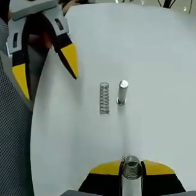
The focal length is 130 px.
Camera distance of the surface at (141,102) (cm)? about 21.6 cm
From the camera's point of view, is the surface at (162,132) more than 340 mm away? no
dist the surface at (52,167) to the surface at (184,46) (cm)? about 40.6 cm
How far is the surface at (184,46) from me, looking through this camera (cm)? about 27.2 cm
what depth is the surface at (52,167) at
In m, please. about 0.185 m
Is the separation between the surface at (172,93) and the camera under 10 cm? no
